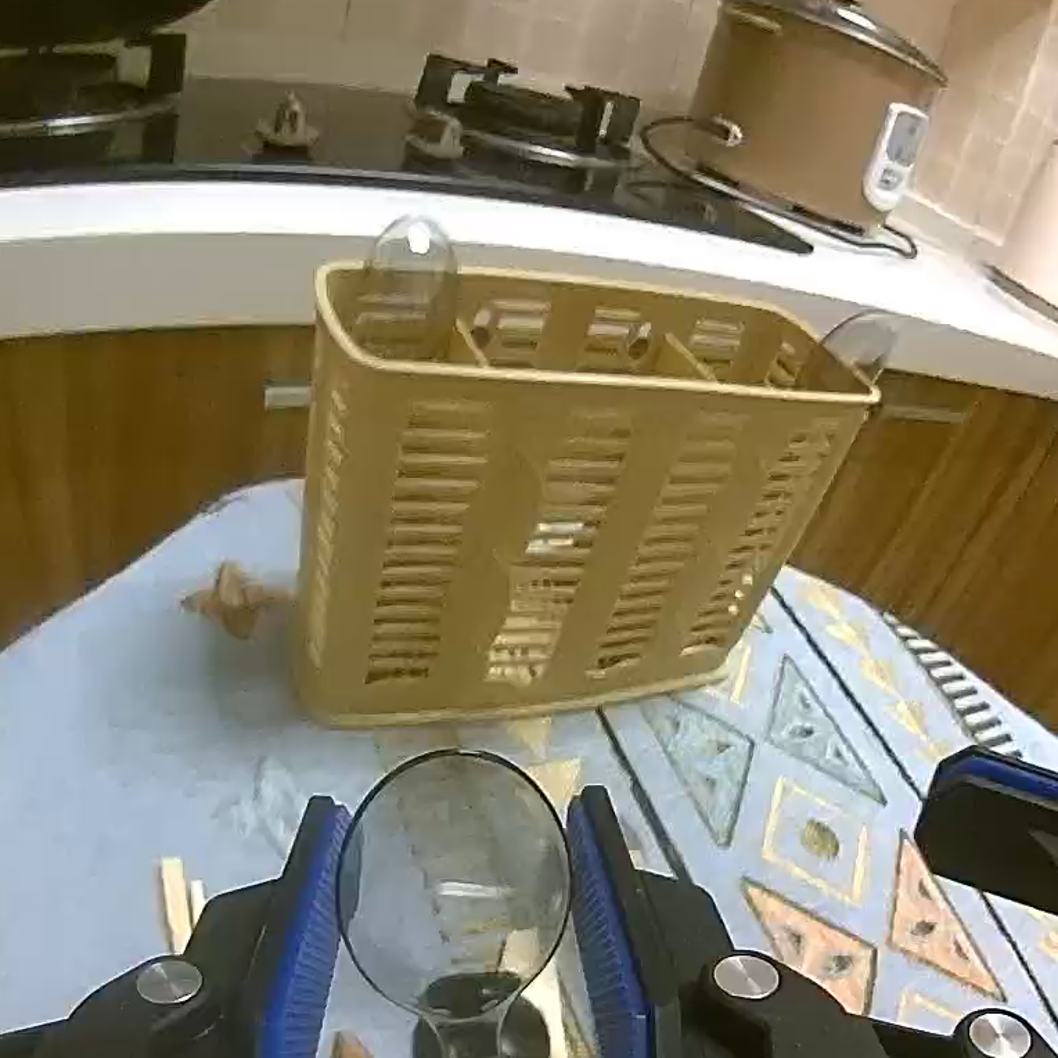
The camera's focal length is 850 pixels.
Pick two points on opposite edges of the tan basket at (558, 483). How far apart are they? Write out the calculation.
Physical size ≈ 15.8 cm
Edges: (574, 704), (600, 282)
Apparent size = √((600 - 574)² + (704 - 282)²) = 423 px
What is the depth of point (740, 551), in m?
0.301
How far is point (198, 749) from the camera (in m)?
0.283
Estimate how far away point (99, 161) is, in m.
0.403
